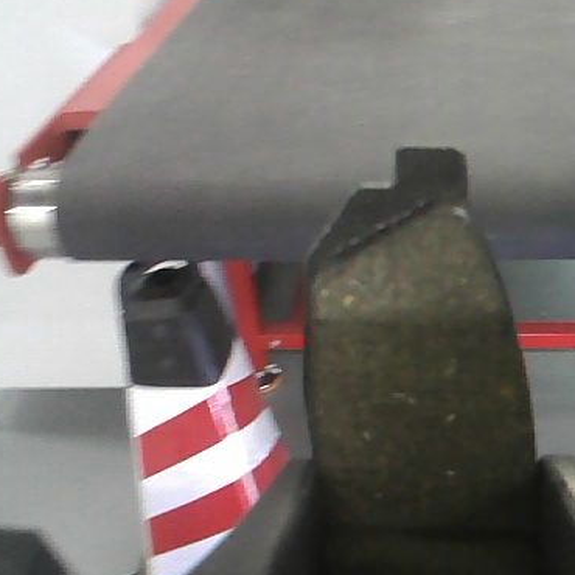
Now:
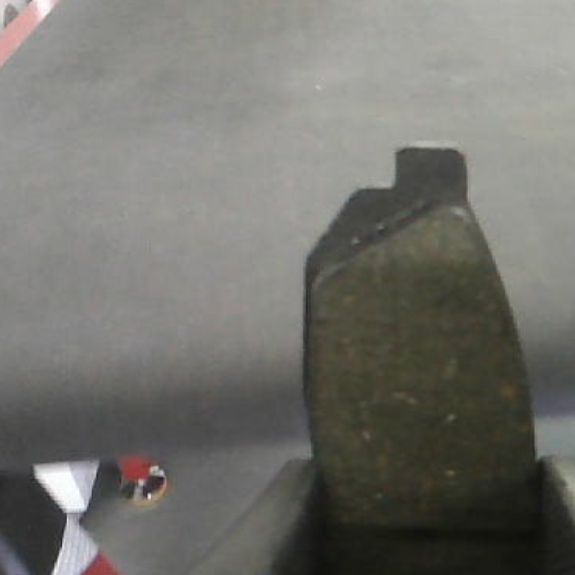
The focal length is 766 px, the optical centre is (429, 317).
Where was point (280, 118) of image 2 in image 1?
[419, 41]
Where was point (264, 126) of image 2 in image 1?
[407, 46]
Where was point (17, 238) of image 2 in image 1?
[230, 108]
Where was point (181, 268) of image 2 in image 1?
[350, 132]
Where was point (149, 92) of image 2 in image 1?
[315, 20]
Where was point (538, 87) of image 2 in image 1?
out of view
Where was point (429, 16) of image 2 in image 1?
out of view
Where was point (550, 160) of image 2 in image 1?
out of view
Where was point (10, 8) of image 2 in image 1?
out of view
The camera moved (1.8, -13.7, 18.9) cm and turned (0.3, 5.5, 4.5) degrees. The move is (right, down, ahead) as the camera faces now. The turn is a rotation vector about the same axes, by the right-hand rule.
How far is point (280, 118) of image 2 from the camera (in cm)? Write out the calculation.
Match in image 1: (419, 41)
Lens distortion: small
Without the rotation = (419, 41) rotated by (-0.3, -5.5, -4.5) degrees = (324, 48)
Parallax in y = 48 - 118 = -70 px
Pixels from centre = 48 - 317 = -269 px
Depth = (focal length * move down - pixels from centre * move ahead) / parallax = (766 * (-13.7) - (-269) * 18.9) / (-70) = (-10494.2 - (-5084.1)) / (-70) = -5410.1 / (-70) = 77.3 cm
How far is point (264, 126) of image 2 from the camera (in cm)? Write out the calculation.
Match in image 1: (407, 46)
Lens distortion: small
Without the rotation = (407, 46) rotated by (-0.3, -5.5, -4.5) degrees = (312, 54)
Parallax in y = 54 - 126 = -72 px
Pixels from centre = 54 - 317 = -263 px
Depth = (focal length * move down - pixels from centre * move ahead) / parallax = (766 * (-13.7) - (-263) * 18.9) / (-72) = (-10494.2 - (-4970.7)) / (-72) = -5523.5 / (-72) = 76.7 cm
